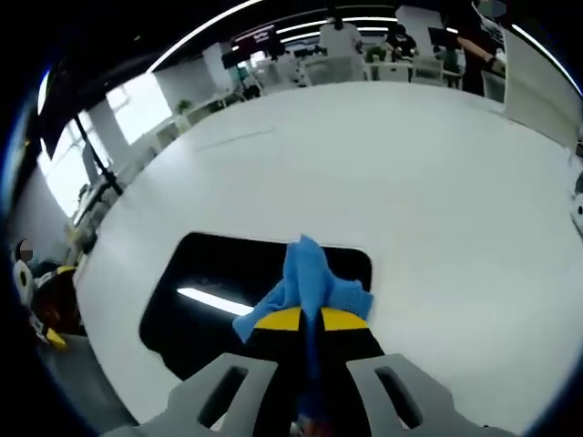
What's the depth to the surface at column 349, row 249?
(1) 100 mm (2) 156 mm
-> 2
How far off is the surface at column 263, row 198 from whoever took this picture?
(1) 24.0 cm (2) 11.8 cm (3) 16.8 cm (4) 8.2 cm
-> 1
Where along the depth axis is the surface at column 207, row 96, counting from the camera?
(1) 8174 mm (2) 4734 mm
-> 2
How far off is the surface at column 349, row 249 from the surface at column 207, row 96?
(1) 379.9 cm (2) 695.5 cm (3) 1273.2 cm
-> 2
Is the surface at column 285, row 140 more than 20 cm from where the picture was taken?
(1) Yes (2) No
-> 1
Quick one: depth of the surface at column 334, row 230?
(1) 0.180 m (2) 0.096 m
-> 1
